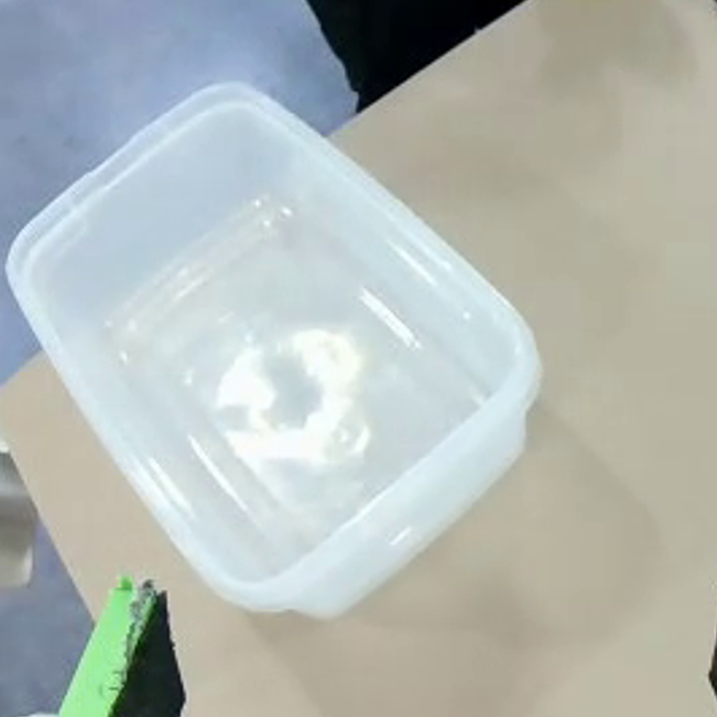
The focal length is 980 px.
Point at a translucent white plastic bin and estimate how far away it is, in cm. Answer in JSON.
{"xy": [308, 384], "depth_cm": 63.7}
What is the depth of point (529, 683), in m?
0.519
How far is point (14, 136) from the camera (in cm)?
231.5
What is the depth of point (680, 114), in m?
0.694
